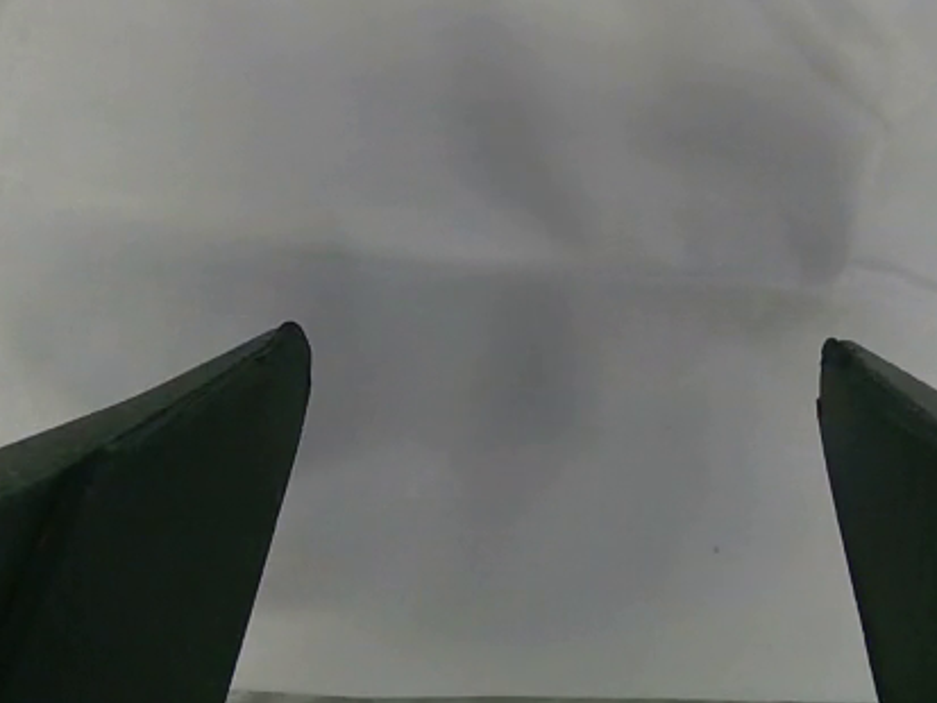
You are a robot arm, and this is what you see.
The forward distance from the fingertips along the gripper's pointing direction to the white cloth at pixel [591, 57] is 78 millimeters.
